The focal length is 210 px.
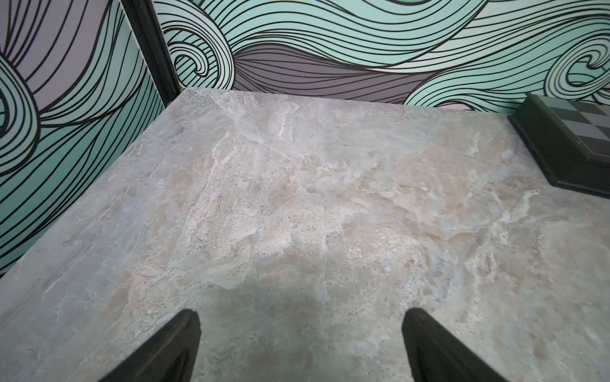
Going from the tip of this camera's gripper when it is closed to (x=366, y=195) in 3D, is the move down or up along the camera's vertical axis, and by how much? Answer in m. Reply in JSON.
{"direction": "up", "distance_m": 0.049}

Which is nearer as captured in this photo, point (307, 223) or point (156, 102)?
point (307, 223)

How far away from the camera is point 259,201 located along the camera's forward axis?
9.83 inches

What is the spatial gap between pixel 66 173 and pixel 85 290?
0.558 ft

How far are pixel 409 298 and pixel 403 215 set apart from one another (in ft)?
0.290

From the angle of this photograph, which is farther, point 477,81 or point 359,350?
point 477,81

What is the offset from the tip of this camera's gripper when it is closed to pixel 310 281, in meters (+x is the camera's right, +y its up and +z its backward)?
(0.008, -0.023, -0.098)

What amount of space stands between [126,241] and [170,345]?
0.622 feet

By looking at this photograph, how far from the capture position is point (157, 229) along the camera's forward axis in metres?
0.222

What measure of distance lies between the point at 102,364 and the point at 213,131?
281 mm

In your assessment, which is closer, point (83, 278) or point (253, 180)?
point (83, 278)

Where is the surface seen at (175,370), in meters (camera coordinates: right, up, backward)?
(-0.047, -0.062, -0.079)

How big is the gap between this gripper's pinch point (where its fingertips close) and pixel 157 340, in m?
0.054

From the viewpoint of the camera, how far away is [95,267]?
0.194 m

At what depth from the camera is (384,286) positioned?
0.191m

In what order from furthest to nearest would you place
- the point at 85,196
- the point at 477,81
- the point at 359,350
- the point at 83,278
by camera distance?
the point at 477,81
the point at 85,196
the point at 83,278
the point at 359,350

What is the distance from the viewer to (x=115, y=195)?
0.251 metres

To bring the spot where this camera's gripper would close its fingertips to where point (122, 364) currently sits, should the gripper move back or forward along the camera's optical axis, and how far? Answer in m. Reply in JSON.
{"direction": "back", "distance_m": 0.030}

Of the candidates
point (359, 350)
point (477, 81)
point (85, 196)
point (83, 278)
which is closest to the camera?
point (359, 350)

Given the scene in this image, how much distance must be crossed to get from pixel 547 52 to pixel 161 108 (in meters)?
0.676

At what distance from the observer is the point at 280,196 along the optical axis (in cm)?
25.5

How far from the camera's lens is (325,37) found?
1.191 ft

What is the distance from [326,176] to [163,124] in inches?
11.03

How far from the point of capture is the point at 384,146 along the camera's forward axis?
0.331m

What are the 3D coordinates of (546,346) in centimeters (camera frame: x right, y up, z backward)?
(18.9, -10.9, -16.3)

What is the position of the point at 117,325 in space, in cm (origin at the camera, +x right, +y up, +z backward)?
(-14.0, -9.4, -16.2)

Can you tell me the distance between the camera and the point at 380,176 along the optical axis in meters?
0.284
